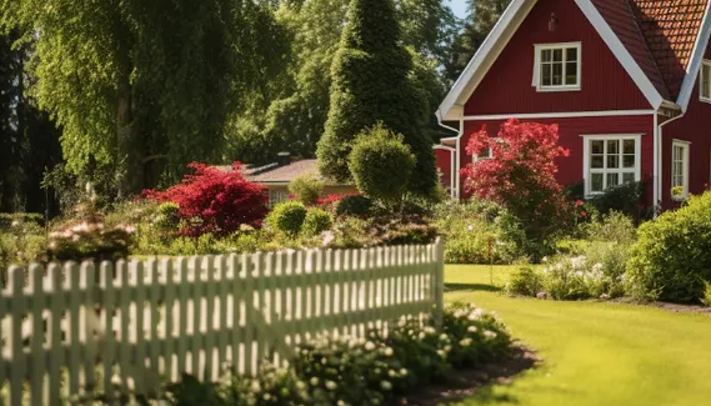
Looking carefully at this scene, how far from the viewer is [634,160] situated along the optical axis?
28.0 meters

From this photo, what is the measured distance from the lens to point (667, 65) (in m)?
29.2

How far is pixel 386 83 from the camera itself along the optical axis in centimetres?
3598

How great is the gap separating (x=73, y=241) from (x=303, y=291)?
129 inches

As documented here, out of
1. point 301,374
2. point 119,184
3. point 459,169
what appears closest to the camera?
point 301,374

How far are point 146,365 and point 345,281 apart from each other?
243cm

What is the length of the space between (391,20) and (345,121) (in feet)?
12.8

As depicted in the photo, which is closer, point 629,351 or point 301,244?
point 629,351

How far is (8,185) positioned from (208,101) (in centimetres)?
3187

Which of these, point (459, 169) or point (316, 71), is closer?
point (459, 169)

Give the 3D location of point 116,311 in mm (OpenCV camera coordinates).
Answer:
(-1548, 707, 6918)

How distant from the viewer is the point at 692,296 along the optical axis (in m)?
14.5

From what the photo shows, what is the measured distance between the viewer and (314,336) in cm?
838

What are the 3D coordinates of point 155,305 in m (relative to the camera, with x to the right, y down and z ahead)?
(-1.28, 0.66, 6.81)

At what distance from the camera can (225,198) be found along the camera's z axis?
75.3 ft

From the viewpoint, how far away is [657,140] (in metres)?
27.4

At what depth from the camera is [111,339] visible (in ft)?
21.2

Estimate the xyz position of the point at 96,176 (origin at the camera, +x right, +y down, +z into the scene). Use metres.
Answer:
(-8.90, -0.90, 36.86)

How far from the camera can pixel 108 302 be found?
21.3 ft

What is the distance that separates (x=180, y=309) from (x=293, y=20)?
5131 cm

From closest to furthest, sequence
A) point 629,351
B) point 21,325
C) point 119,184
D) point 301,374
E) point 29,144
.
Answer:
point 21,325
point 301,374
point 629,351
point 119,184
point 29,144

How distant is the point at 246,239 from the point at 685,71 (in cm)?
1305
